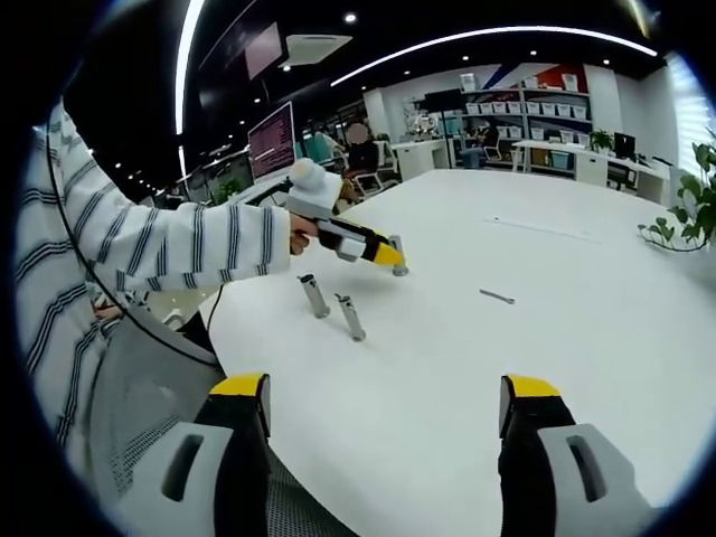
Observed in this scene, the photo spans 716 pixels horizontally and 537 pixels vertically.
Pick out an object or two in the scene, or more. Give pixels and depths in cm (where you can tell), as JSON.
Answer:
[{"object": "loose cotter pin", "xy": [496, 295], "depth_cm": 29.5}, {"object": "striped sleeve", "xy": [168, 252]}]

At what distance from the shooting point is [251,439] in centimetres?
8.4

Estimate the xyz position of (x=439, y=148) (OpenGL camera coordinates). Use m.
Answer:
(1.077, 2.084, -3.440)

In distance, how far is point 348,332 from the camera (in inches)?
11.96

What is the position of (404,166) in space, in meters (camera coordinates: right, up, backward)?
(0.475, 1.687, -3.428)

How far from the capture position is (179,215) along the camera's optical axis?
0.714 feet

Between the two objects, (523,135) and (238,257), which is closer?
(238,257)

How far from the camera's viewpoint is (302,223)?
0.29 m

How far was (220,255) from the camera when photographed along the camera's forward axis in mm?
254

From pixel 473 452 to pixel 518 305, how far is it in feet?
0.64

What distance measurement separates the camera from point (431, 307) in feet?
1.01

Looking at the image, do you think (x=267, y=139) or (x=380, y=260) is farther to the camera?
(x=267, y=139)

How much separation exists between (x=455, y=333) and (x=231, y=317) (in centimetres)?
39.7

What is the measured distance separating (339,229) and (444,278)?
174 millimetres

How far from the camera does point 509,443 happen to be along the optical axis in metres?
0.09

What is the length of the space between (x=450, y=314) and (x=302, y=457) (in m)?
0.24

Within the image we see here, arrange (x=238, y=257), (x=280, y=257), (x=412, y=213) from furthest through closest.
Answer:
(x=412, y=213)
(x=280, y=257)
(x=238, y=257)

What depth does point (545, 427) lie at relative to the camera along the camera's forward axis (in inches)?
2.89
